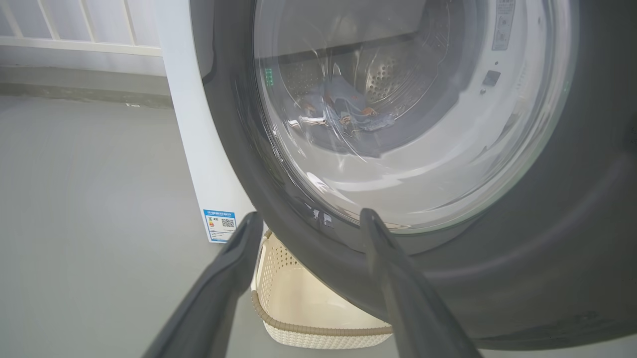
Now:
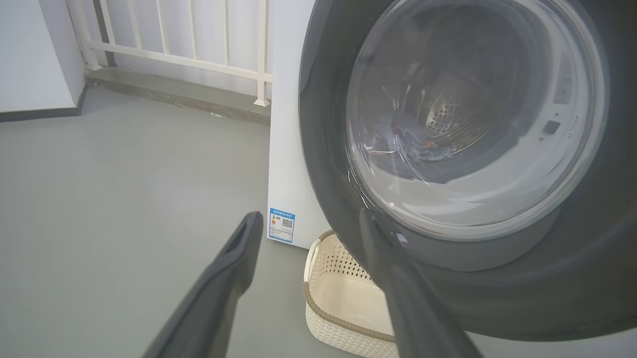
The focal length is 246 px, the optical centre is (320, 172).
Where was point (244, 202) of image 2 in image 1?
[178, 205]
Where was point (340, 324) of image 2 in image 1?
[295, 332]
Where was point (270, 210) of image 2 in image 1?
[204, 211]
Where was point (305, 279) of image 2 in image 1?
[253, 287]
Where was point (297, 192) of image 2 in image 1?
[229, 187]
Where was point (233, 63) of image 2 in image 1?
[143, 41]
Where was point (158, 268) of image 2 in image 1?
[77, 306]
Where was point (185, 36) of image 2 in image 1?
[75, 14]
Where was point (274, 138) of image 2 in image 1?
[184, 129]
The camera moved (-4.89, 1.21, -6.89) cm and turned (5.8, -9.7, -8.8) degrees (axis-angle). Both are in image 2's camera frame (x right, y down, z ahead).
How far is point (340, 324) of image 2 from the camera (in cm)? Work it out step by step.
In image 1: (295, 332)
Lens distortion: small
With the camera's turn undone = (295, 332) rotated by (-5.8, 9.7, 8.8) degrees = (309, 365)
Shift in y = 365 − 324 = 41 px
Pixels from centre = 365 − 172 = 193 px
Depth = (focal length × move down − pixels from centre × move ahead) ÷ shift = (246 × 1.21 − 193 × (-6.89)) ÷ 41 = (297.66 − (-1329.77)) ÷ 41 = 1627.43 ÷ 41 = 39.7 cm
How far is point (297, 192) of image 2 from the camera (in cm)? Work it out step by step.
In image 1: (229, 187)
Lens distortion: small
With the camera's turn undone = (229, 187) rotated by (-5.8, 9.7, 8.8) degrees = (270, 200)
Shift in x = 270 − 297 = -27 px
Pixels from centre = 270 − 320 = -50 px
Depth = (focal length × move right − pixels from centre × move ahead) ÷ shift = (246 × (-4.89) − (-50) × (-6.89)) ÷ (-27) = (-1202.94 − 344.5) ÷ (-27) = -1547.44 ÷ (-27) = 57.3 cm
